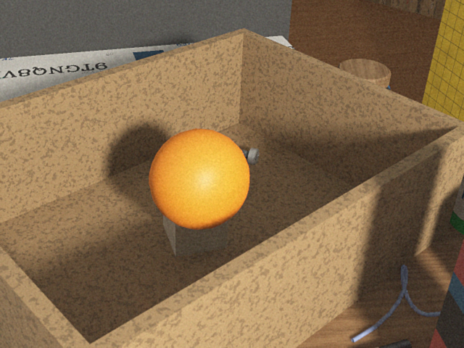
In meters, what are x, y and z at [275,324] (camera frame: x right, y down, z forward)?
(0.032, 0.108, 0.452)

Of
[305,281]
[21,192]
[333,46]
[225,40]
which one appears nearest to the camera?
[305,281]

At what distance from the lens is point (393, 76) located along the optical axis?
310.0 cm

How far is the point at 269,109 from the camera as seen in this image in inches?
28.83

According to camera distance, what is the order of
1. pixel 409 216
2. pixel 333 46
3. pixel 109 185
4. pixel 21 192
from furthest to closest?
pixel 333 46 > pixel 109 185 > pixel 21 192 > pixel 409 216

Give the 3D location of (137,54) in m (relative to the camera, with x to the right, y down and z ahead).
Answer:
(-0.144, -0.182, 0.954)

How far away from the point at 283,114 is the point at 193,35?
339mm

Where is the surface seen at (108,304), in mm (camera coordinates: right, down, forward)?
(-102, 108, 519)

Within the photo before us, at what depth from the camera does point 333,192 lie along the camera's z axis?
26.21 inches

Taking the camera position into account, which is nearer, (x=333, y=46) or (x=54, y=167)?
(x=54, y=167)

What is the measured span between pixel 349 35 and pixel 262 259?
331.4 cm

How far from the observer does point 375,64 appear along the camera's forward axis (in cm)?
68.4

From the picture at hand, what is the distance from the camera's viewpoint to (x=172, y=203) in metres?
0.487

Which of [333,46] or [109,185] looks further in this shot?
[333,46]

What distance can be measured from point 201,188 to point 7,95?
459 mm

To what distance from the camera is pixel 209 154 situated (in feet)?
1.586

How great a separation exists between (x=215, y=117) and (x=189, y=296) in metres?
0.406

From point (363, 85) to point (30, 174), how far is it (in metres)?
0.335

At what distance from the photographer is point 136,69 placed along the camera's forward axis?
0.634m

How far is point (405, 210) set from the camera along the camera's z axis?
0.524 meters

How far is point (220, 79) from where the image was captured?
0.726 metres

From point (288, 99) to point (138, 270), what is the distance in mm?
268

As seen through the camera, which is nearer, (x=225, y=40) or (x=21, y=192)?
(x=21, y=192)
